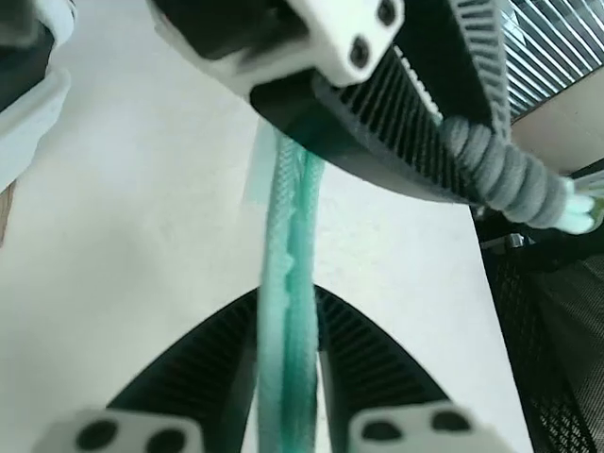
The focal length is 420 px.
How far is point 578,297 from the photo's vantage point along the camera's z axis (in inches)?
29.21

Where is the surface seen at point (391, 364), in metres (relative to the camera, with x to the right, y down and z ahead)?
(0.018, 0.031, 0.097)

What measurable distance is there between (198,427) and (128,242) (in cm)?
21.0

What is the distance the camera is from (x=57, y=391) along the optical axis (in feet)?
0.717

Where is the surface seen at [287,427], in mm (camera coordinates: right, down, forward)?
(-5, 48, 102)

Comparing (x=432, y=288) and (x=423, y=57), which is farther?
(x=432, y=288)

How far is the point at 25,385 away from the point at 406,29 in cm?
23.4

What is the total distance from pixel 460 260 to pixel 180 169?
0.342 metres

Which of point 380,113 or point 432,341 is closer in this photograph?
point 380,113

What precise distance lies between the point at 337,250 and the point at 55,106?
0.811ft

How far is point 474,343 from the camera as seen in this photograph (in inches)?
18.43

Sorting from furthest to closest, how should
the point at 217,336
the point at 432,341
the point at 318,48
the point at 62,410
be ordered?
the point at 432,341 → the point at 62,410 → the point at 217,336 → the point at 318,48

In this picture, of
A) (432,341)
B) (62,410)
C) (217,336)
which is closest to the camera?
(217,336)

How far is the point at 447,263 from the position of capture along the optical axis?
0.479 meters

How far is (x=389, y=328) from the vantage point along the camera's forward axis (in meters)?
0.390

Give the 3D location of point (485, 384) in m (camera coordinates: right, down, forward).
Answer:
(0.189, 0.170, 0.460)

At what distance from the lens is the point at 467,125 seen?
108 mm

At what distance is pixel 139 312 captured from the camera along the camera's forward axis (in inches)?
10.02

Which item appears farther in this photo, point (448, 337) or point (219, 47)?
point (448, 337)

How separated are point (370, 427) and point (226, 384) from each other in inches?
1.23

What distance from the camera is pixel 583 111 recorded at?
1207mm

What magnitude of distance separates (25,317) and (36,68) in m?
0.131

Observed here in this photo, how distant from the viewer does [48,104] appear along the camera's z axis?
0.551 feet
